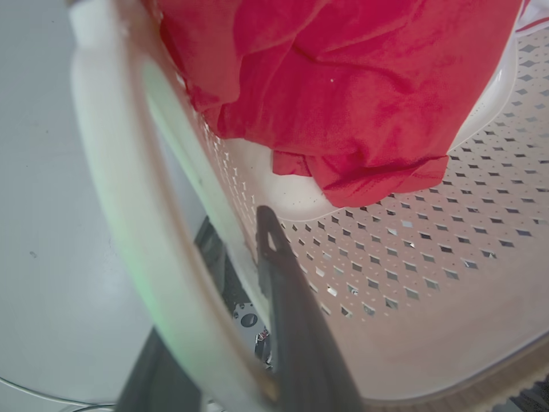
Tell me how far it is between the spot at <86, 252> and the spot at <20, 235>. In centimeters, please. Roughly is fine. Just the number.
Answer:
10
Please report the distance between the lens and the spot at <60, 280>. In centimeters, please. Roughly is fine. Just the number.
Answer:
45
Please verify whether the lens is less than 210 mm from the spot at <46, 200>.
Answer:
No.
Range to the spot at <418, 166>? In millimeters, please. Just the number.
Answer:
240
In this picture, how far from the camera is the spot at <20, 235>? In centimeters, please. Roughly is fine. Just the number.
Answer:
41
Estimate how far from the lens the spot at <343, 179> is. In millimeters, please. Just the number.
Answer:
244
